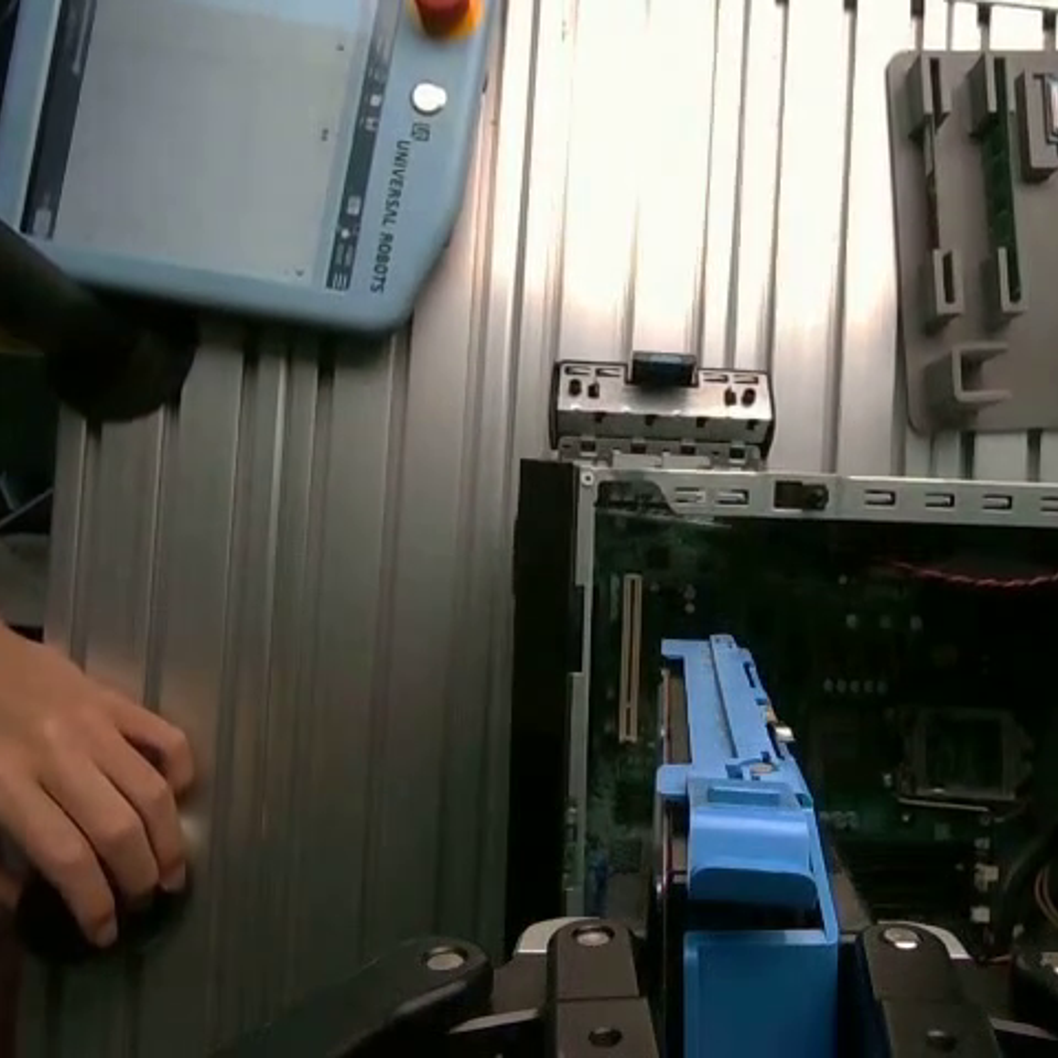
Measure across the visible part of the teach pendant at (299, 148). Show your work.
Actual size ≈ 22.6 cm
Endpoints: (3, 109), (466, 171)
Apparent size = √((466 − 3)² + (171 − 109)²) = 467 px
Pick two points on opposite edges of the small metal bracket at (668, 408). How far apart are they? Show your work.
Actual size ≈ 8.8 cm
Endpoints: (552, 404), (772, 413)
Apparent size = √((772 − 552)² + (413 − 404)²) = 220 px
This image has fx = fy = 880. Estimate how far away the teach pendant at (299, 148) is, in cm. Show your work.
Distance = focal length × actual size ÷ apparent size = 880 × 22.6 ÷ 467 = 42.6 cm
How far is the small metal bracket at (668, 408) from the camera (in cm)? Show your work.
Distance = focal length × actual size ÷ apparent size = 880 × 8.8 ÷ 220 = 35.2 cm
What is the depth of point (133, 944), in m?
0.431
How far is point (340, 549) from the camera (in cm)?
46.8
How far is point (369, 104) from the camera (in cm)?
44.3
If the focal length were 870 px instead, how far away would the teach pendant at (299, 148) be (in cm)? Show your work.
Distance = focal length × actual size ÷ apparent size = 870 × 22.6 ÷ 467 = 42.1 cm
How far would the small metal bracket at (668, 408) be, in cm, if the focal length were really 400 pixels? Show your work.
Distance = focal length × actual size ÷ apparent size = 400 × 8.8 ÷ 220 = 16.0 cm
